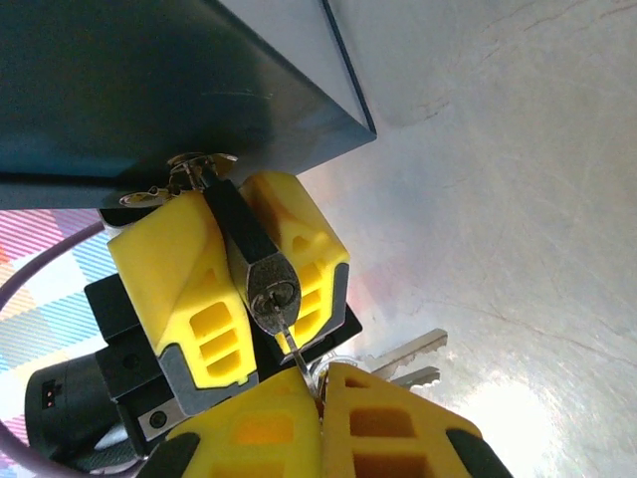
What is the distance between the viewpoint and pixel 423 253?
0.190m

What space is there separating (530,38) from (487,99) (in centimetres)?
2.2

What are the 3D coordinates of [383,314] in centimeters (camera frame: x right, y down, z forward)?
(5.2, 5.5, 28.9)

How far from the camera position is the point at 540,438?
152 mm

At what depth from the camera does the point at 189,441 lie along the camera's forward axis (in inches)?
2.38

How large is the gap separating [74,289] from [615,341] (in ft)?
2.402

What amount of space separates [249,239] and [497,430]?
0.542 ft

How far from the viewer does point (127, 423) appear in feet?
0.459

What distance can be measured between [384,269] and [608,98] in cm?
17.7

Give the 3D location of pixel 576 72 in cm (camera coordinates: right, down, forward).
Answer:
(5.8, -3.7, 8.6)

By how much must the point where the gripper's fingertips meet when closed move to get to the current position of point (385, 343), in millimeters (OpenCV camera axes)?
(56, 47, 219)

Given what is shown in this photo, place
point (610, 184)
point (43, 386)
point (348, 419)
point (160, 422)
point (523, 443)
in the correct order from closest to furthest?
point (348, 419) → point (610, 184) → point (160, 422) → point (523, 443) → point (43, 386)

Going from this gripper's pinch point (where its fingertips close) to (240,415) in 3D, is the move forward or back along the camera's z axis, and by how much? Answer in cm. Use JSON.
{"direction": "back", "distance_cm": 2.2}

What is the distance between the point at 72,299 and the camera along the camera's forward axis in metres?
0.651

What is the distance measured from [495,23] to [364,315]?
10.63 inches

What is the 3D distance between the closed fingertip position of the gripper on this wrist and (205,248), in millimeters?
44

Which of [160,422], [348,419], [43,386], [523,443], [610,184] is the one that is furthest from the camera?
[43,386]

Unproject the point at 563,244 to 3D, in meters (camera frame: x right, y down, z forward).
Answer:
(0.069, 0.001, 0.107)

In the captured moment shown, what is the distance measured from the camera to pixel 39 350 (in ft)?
2.094

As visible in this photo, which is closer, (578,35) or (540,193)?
(578,35)

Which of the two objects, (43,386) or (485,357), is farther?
(43,386)

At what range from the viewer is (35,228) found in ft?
2.064

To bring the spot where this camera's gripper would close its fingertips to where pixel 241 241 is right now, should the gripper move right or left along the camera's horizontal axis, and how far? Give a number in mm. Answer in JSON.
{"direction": "left", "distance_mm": 19}

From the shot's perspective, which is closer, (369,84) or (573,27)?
(573,27)

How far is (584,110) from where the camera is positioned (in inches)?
3.43

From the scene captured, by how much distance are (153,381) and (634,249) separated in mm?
154

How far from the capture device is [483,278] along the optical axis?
149mm
